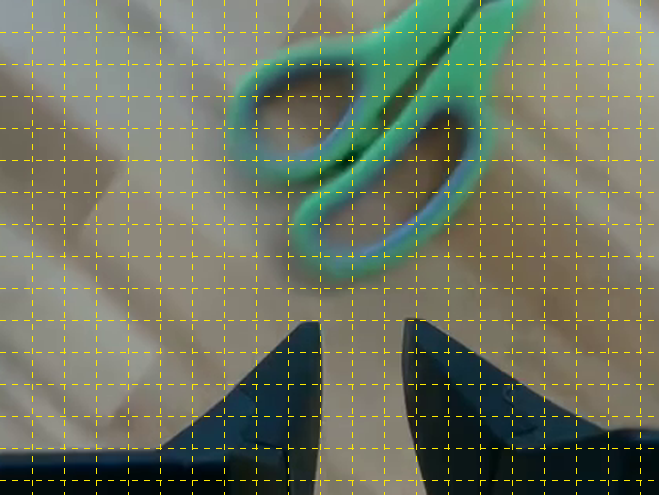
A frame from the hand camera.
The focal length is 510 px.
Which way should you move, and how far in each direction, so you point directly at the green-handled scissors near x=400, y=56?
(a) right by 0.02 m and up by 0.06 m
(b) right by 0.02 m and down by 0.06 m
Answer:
(a)
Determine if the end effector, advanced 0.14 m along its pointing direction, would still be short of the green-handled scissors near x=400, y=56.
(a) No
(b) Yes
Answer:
(a)
